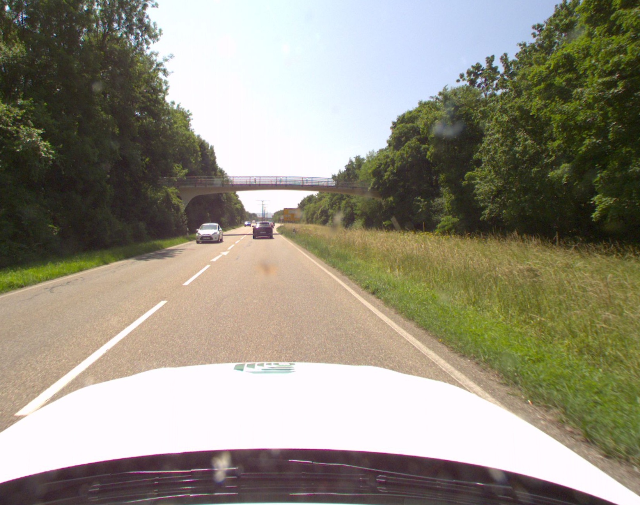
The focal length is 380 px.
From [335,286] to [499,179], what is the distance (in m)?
21.5

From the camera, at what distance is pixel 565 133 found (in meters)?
16.7

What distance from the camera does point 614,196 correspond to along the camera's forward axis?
1778 centimetres

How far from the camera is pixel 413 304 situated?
6809mm

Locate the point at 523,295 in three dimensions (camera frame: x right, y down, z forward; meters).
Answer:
(3.03, 0.61, 6.50)

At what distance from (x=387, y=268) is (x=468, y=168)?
25823 mm

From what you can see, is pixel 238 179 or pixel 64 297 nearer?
pixel 64 297

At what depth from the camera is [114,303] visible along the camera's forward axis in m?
6.97

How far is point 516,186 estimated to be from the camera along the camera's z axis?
2669cm

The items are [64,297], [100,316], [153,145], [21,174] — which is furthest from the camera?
[153,145]

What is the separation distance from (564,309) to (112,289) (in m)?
8.37

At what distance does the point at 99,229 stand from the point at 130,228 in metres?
5.43

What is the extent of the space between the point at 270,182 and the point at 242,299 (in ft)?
129

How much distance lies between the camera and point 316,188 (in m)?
48.4

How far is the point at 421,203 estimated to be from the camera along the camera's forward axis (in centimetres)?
3786

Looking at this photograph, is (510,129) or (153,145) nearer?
(510,129)

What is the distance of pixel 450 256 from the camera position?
8791mm

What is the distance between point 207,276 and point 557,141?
14.9 meters

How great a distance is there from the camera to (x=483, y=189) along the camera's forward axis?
26.5 metres

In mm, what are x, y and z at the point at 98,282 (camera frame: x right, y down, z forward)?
(-5886, 811, 9301)

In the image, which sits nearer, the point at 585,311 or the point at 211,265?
the point at 585,311

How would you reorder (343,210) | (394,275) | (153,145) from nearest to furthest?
(394,275) < (153,145) < (343,210)

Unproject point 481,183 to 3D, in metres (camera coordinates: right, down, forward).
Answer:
(11.14, -4.95, 28.80)
